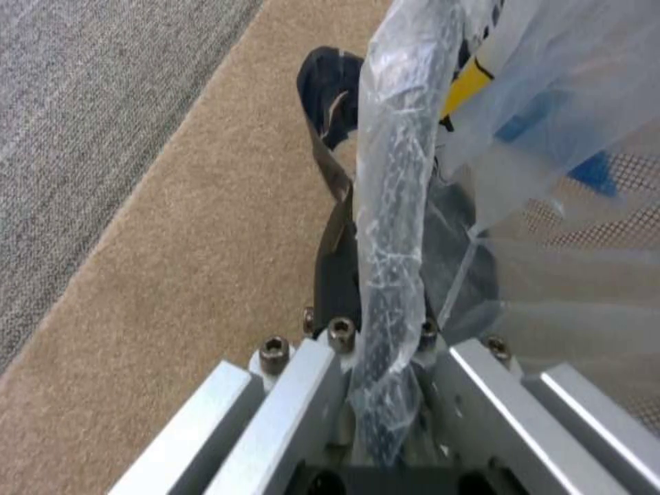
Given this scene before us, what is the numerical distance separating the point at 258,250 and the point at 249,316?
5.3 cm

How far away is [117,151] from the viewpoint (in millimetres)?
384

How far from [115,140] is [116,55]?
0.101 m

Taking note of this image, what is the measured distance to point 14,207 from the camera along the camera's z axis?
1.174 ft

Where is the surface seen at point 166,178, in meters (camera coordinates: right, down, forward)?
(-0.181, -0.059, 0.369)

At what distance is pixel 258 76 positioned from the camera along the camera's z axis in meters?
0.414

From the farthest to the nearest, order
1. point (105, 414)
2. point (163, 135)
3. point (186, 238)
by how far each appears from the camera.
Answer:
point (163, 135) → point (186, 238) → point (105, 414)

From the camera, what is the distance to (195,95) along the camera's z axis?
41.1 cm

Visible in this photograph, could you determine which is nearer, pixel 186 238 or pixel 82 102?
pixel 186 238

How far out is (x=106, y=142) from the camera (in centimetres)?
38.7

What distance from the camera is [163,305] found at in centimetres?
32.9

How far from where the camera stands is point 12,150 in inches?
14.91

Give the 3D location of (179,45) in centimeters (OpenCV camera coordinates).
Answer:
(-19.7, -19.9, 43.2)

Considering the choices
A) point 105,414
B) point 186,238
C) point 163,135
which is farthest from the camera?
point 163,135

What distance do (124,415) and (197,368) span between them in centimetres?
7.0

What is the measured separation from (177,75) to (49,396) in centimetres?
29.7

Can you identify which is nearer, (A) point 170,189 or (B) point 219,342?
(B) point 219,342

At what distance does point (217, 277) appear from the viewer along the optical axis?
339 mm

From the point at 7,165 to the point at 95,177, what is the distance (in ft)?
0.328

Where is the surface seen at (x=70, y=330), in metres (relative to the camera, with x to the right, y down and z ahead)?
(-0.251, 0.058, 0.319)

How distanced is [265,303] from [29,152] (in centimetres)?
31.1

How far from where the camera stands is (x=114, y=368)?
1.019 ft

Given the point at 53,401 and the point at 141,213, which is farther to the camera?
the point at 141,213
